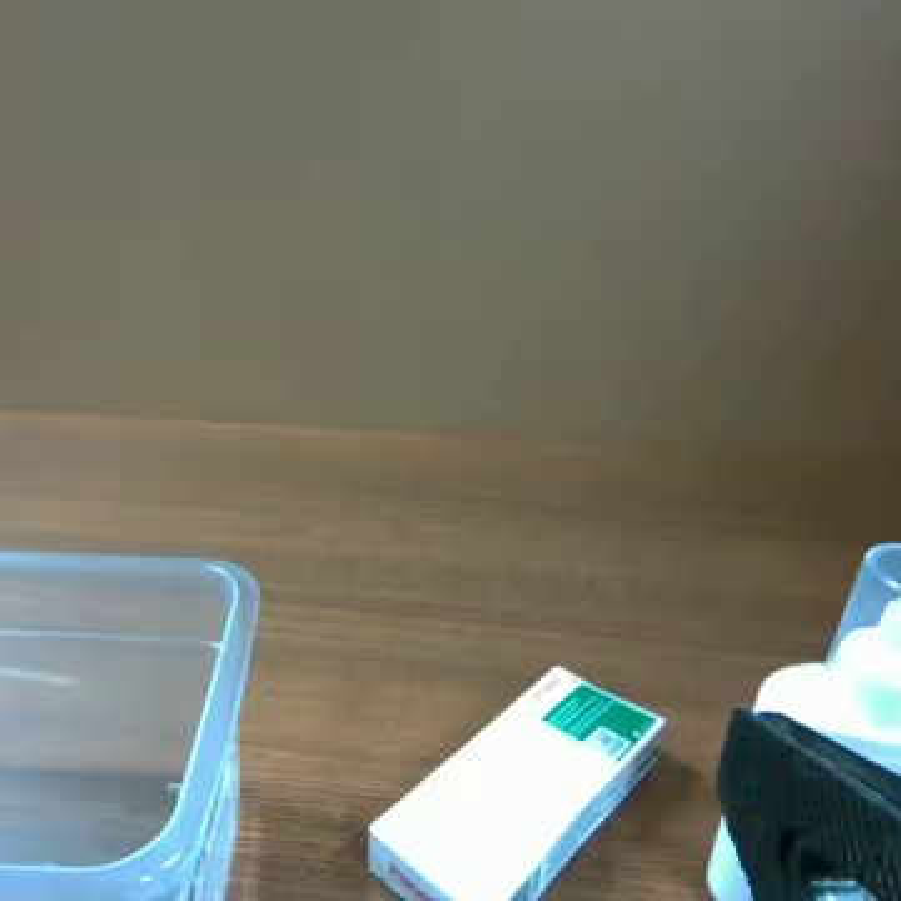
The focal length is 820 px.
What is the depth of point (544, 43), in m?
0.512
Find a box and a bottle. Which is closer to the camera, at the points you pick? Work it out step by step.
Box: at (486, 829), depth ≈ 27.6 cm
Bottle: at (874, 699), depth ≈ 22.3 cm
Depths: 22.3 < 27.6
Closer to the camera: bottle
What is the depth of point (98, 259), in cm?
60.9
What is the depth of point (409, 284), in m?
0.591
